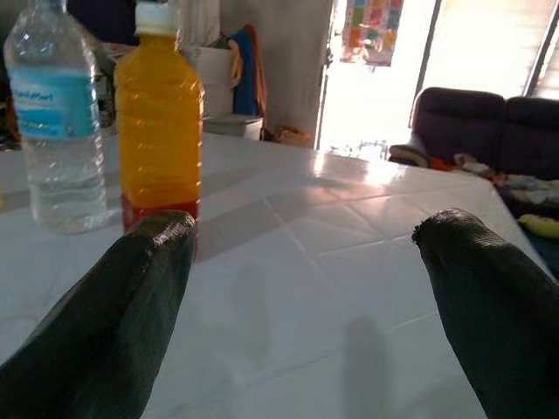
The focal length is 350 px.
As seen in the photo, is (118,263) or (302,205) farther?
(302,205)

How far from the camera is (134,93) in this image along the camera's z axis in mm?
238

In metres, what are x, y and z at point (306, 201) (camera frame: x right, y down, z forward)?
(0.038, -0.004, 0.478)

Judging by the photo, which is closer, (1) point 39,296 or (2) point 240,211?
(1) point 39,296

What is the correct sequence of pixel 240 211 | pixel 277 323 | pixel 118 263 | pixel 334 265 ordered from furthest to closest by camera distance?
1. pixel 240 211
2. pixel 334 265
3. pixel 277 323
4. pixel 118 263

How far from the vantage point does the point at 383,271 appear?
320mm

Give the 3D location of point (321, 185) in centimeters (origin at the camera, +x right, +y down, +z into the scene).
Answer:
(6.8, -2.9, 54.8)

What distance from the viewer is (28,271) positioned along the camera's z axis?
274 millimetres

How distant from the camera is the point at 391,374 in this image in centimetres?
20.9

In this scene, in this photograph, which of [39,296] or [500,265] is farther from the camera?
[39,296]

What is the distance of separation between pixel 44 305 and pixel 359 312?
21.8 cm

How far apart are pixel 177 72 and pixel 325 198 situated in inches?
11.62

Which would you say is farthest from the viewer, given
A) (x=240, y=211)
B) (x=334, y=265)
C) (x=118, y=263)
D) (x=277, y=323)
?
(x=240, y=211)

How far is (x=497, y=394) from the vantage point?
0.069 metres

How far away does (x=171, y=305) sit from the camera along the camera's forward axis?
0.083 m

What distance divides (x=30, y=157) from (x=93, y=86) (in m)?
0.080

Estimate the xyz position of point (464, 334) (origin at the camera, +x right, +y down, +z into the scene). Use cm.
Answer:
(4.2, 2.9, 7.9)

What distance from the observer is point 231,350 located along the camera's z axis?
21.5 cm

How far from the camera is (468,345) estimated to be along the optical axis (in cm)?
7.8

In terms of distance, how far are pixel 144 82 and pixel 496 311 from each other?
9.28 inches

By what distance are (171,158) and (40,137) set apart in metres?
0.122

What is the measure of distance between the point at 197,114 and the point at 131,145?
0.171 feet

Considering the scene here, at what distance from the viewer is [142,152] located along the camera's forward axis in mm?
252
